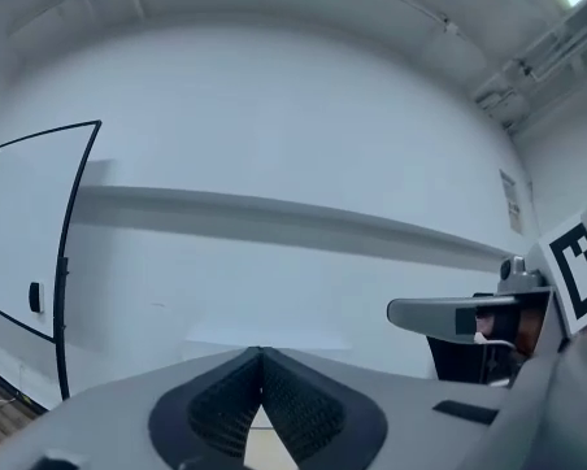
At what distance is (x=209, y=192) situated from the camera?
72.8 centimetres

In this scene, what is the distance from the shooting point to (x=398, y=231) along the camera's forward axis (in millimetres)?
1071

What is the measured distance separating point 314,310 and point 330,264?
0.23 m

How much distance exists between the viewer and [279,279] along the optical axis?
2.863 feet

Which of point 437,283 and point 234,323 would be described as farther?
point 437,283

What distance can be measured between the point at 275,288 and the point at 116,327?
31.41 inches

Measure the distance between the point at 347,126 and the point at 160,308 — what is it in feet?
4.09

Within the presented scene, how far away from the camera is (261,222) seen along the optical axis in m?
0.91

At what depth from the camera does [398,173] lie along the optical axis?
961 mm

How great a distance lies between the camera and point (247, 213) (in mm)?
897

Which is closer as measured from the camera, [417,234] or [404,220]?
[404,220]

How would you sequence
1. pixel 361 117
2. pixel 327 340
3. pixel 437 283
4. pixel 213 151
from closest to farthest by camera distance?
1. pixel 213 151
2. pixel 327 340
3. pixel 361 117
4. pixel 437 283

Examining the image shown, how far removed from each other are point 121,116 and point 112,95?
22.0 centimetres

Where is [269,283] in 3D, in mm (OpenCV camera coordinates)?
(-105, 219, 857)

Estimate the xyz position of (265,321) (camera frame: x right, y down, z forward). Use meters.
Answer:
(-0.116, 0.386, 0.816)

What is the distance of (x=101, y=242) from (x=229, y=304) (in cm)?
71.7

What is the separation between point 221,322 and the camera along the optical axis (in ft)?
2.51

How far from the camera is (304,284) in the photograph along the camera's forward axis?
2.943 feet

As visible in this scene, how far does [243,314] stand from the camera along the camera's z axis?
0.80 meters

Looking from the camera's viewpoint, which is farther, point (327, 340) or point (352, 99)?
point (352, 99)

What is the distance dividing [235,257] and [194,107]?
0.74 metres

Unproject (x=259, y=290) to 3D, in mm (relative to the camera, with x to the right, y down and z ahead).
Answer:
(-149, 246, 839)

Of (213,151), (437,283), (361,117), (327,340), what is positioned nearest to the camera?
(213,151)
